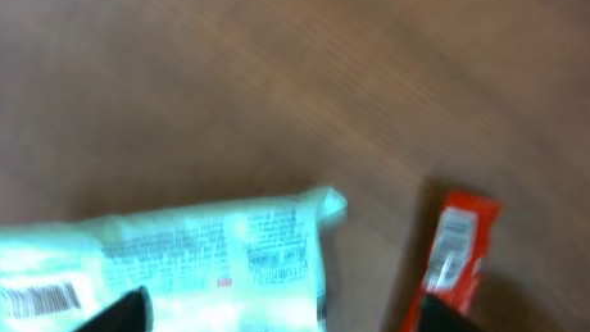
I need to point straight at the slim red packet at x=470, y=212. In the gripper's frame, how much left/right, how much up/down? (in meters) Right by 0.078m; down by 0.021m.
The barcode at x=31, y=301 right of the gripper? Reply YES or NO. NO.
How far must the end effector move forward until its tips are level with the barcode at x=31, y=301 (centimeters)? 3.5cm.
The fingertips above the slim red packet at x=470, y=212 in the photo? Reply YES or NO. NO.
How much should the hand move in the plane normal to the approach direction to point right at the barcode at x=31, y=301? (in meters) Left by 0.085m; down by 0.031m.
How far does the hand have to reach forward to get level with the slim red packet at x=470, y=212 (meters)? 0.078m.
